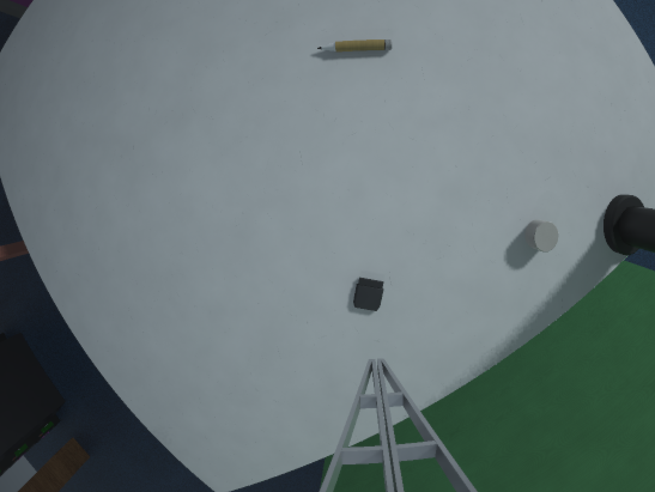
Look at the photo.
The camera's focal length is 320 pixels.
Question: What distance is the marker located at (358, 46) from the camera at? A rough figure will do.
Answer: 13 in

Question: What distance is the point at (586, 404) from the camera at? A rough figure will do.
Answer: 18 in

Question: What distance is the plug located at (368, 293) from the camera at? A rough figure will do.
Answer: 15 in

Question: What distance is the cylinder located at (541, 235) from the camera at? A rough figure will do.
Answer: 13 in

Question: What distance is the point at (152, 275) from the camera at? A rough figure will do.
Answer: 17 in

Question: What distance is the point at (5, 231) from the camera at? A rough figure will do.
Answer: 53 in

